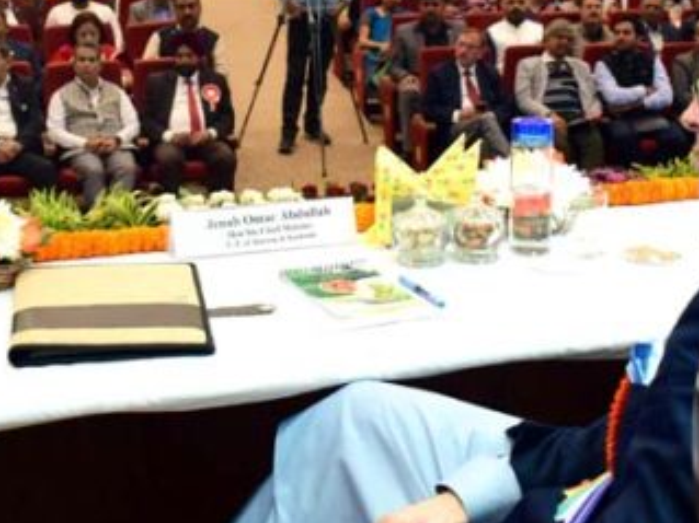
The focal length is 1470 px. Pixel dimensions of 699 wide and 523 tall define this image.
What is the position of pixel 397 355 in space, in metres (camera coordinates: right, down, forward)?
(0.08, 0.15, 2.39)

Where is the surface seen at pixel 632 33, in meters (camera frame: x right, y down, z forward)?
(1.28, -1.03, 6.69)

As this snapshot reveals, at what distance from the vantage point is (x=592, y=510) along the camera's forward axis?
69.4 inches

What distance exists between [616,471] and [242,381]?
29.4 inches

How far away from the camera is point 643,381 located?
1.96m

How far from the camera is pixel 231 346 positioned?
239 centimetres

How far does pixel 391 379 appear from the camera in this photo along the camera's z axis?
2.41m

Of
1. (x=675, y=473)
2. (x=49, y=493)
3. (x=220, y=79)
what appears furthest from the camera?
(x=220, y=79)

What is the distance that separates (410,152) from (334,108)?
5.41 ft

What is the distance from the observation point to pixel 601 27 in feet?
23.1

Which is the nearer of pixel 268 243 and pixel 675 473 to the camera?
pixel 675 473

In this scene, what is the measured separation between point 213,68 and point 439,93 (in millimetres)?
993

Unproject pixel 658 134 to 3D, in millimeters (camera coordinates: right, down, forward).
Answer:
(1373, -567, 6594)

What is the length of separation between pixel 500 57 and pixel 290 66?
109 centimetres

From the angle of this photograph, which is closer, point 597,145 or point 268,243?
point 268,243

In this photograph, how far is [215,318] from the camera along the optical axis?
252cm

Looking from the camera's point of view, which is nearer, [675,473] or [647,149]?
[675,473]

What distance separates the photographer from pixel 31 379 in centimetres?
224

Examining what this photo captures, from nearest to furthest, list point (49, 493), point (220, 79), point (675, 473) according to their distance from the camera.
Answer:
point (675, 473)
point (49, 493)
point (220, 79)

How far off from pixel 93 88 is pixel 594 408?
358 centimetres

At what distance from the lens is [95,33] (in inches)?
231

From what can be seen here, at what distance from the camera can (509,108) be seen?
6558mm

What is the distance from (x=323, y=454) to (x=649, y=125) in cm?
476
